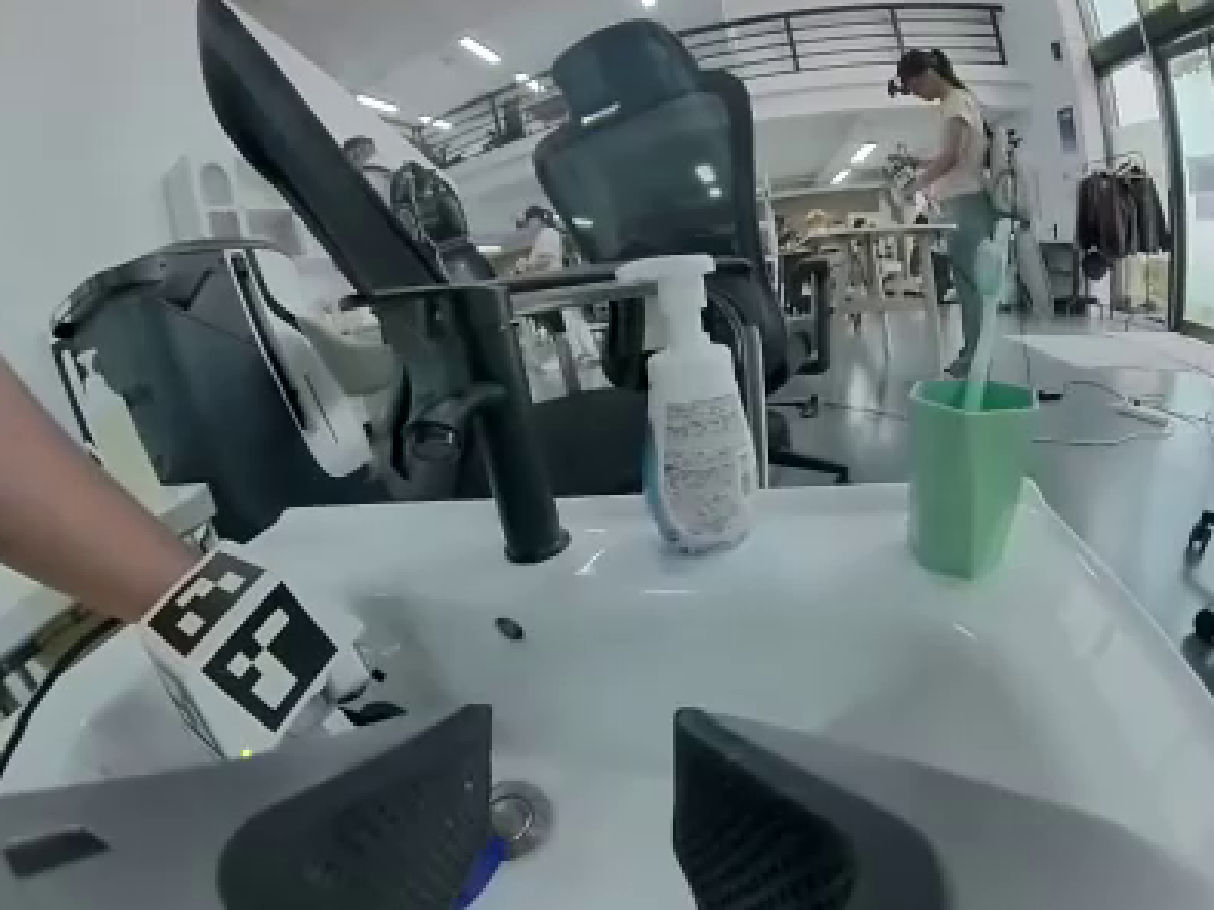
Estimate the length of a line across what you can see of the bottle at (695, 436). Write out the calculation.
Real size ~ 15.7 cm
Opposite edges: (673, 259), (709, 549)
Size in the image = sqrt((709 - 673)**2 + (549 - 259)**2) = 292 px
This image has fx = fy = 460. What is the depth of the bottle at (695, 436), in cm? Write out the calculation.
Depth = focal length * real size / size in the image = 460 * 15.7 / 292 = 24.7 cm
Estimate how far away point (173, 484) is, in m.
0.984
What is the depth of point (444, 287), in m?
0.248
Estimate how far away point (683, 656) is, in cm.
23.0
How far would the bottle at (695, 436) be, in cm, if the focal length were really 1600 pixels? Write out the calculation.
Depth = focal length * real size / size in the image = 1600 * 15.7 / 292 = 86.0 cm
